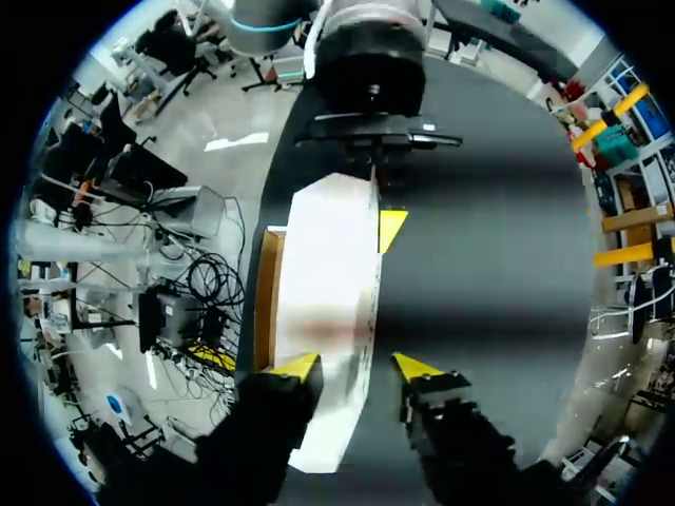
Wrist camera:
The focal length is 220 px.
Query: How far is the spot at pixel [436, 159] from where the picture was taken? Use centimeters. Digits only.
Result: 30.4
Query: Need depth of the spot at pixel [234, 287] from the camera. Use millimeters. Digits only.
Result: 957
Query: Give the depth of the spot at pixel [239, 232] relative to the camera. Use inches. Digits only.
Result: 38.8
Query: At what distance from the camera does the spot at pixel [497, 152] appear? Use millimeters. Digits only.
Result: 303
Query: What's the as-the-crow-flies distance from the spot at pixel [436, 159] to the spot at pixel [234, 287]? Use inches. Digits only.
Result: 39.1
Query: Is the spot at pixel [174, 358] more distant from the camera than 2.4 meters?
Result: Nope.
